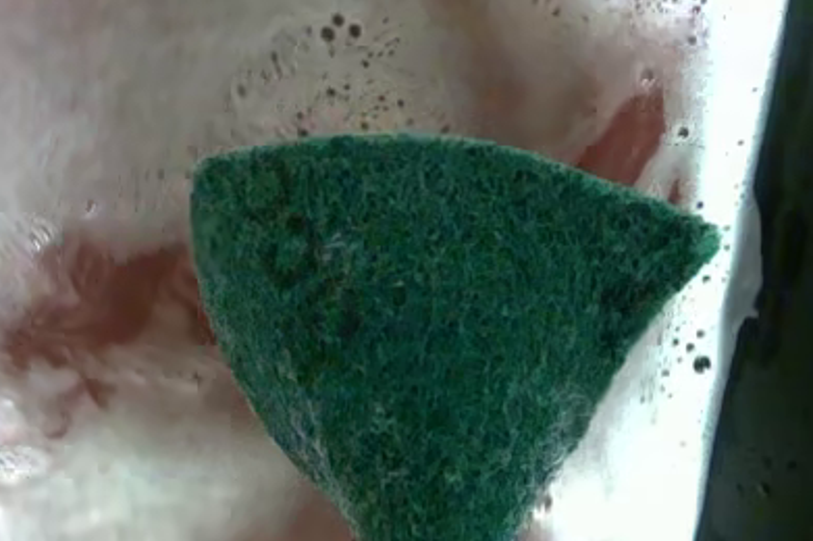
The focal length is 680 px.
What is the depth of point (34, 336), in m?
0.109
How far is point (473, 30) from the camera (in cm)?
11.1
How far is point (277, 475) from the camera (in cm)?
11.6
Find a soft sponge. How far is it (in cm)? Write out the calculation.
Position in the image: (441, 342)
Edge pixels: (195, 263), (562, 459)
Apparent span = √((562 − 195)² + (459 − 263)²) = 416 px
Actual span ≈ 4.6 cm
Depth = focal length × actual span / apparent span = 680 × 4.6 / 416 = 7.5 cm
